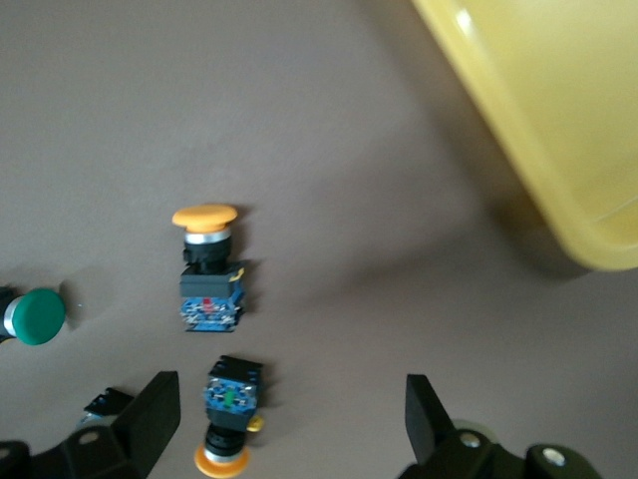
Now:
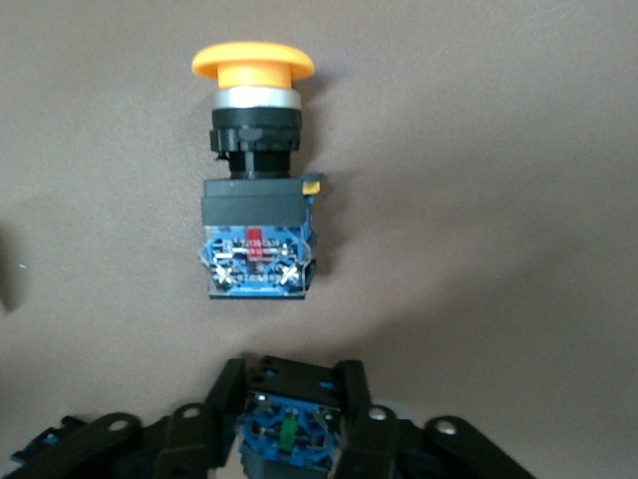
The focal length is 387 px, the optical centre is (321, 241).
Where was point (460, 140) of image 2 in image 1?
[321, 243]
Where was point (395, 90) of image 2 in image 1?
[285, 216]
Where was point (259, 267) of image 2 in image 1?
[210, 317]
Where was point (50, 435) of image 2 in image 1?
[100, 398]
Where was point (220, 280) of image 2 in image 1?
[190, 322]
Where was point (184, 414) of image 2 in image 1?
on the gripper
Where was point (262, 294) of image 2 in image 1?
[212, 330]
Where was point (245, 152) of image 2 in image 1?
[201, 262]
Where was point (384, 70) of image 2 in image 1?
[279, 205]
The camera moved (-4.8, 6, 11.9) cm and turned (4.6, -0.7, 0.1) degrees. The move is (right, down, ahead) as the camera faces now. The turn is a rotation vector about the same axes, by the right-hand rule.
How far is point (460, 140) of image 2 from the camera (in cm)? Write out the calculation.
Same point in image 1: (321, 243)
Lens distortion: small
With the camera's turn undone = (321, 243) rotated by (-4.6, 0.7, -0.1) degrees = (326, 274)
Parallax in x = 326 - 460 = -134 px
Pixels from centre = 326 - 321 = 5 px
Depth = (focal length * move right - pixels from centre * move ahead) / parallax = (387 * (-4.8) - 5 * 11.9) / (-134) = (-1857.6 - 59.5) / (-134) = -1917.1 / (-134) = 14.3 cm
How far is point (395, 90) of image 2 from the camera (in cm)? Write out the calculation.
Same point in image 1: (285, 216)
Lens distortion: small
With the camera's turn undone = (285, 216) rotated by (-4.6, 0.7, -0.1) degrees = (290, 247)
Parallax in y = 247 - 90 = 157 px
Pixels from centre = 247 - 241 = 6 px
Depth = (focal length * move down - pixels from centre * move ahead) / parallax = (387 * 6 - 6 * 11.9) / 157 = (2322 - 71.4) / 157 = 2250.6 / 157 = 14.3 cm
